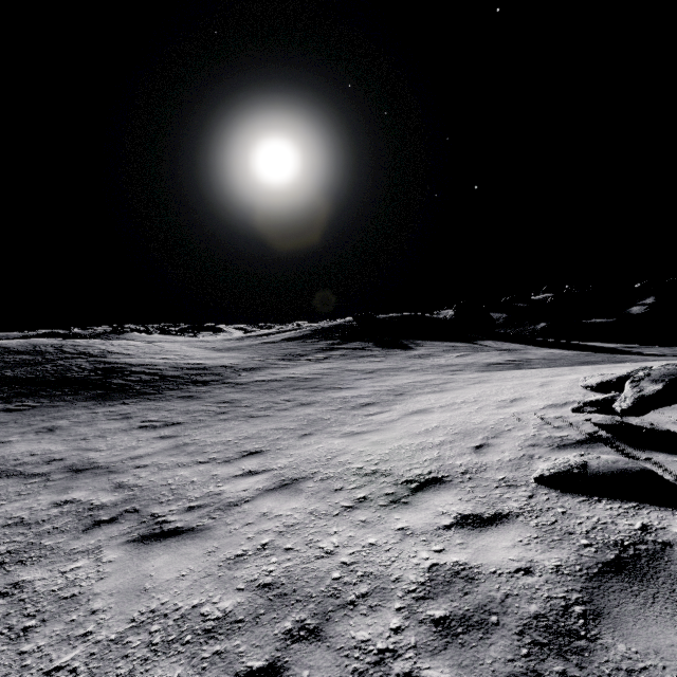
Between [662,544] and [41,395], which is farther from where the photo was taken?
[41,395]

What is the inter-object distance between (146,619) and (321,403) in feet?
26.7

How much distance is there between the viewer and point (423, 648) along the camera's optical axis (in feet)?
7.38

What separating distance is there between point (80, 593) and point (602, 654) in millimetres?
4567

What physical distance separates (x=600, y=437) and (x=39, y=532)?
8.19 metres

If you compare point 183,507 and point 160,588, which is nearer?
point 160,588

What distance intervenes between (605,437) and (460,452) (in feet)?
6.35

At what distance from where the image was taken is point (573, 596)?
2387mm

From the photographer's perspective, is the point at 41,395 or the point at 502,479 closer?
the point at 502,479

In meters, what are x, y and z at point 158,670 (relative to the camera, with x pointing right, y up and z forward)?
(-1.33, -2.45, 2.50)

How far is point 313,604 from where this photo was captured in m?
2.78

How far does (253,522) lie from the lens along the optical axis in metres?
4.33

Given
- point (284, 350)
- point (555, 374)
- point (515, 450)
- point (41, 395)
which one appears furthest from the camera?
point (284, 350)

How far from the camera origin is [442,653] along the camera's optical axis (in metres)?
2.20

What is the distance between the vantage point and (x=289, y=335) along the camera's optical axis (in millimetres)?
34062

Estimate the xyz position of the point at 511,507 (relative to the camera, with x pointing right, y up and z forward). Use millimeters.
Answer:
(1819, -1775, 3561)

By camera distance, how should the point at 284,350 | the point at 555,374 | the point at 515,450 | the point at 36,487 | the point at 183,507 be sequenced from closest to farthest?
the point at 515,450
the point at 183,507
the point at 36,487
the point at 555,374
the point at 284,350

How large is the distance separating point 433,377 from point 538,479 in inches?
396

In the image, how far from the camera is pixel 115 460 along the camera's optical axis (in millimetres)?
7629

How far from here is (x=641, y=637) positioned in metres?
2.05

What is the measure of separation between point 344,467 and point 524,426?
3.11 meters

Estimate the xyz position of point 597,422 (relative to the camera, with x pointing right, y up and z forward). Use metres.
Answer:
(4.02, -1.31, 5.26)

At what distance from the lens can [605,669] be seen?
1.93m
